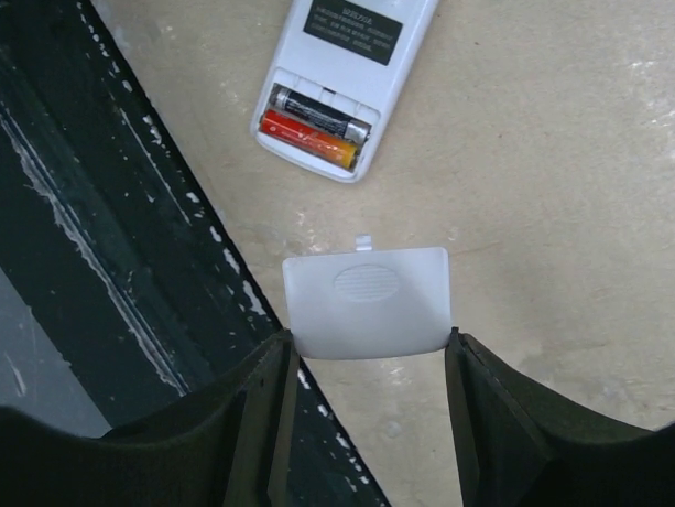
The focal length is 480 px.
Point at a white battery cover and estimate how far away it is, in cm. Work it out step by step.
Pixel: (368, 303)
Opposite edges: (287, 306), (449, 289)
Span in pixels = √((449 − 287)² + (306 − 289)²) = 163 px
Actual span ≈ 4.8 cm
Depth = focal length × actual span / span in pixels = 480 × 4.8 / 163 = 14.1 cm
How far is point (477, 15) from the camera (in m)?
0.199
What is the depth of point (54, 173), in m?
0.229
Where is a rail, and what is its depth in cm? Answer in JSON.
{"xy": [69, 200], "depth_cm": 23.2}
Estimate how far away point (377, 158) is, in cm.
21.7
